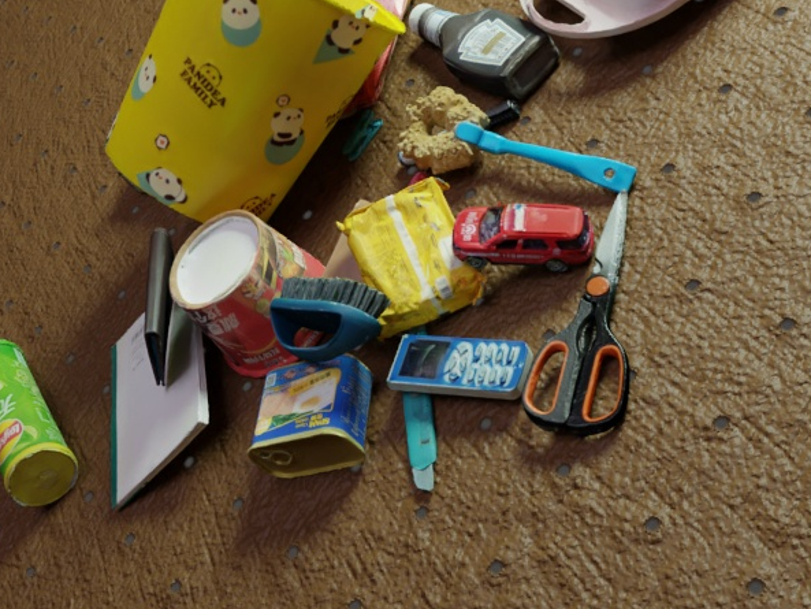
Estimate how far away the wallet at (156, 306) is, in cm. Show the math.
Opposite edges: (169, 229), (156, 383)
Real span ≈ 14.7 cm
Span in the image = sqrt((169 - 156)^2 + (383 - 229)^2) = 155 px
Focal length ≈ 1250 px
Distance = focal length * real span / span in the image = 1250 * 14.7 / 155 = 118.5 cm
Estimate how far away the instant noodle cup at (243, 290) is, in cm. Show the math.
Opposite edges: (170, 271), (296, 360)
Real span ≈ 14.6 cm
Span in the image = sqrt((296 - 170)^2 + (360 - 271)^2) = 154 px
Distance = focal length * real span / span in the image = 1250 * 14.6 / 154 = 118.5 cm
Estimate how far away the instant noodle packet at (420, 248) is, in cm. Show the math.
Opposite edges: (389, 195), (437, 319)
Real span ≈ 11.8 cm
Span in the image = sqrt((437 - 389)^2 + (319 - 195)^2) = 133 px
Distance = focal length * real span / span in the image = 1250 * 11.8 / 133 = 110.9 cm
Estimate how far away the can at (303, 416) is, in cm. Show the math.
Opposite edges: (257, 415), (368, 415)
Real span ≈ 9.6 cm
Span in the image = 368 - 257 = 111 px
Distance = focal length * real span / span in the image = 1250 * 9.6 / 111 = 108.1 cm
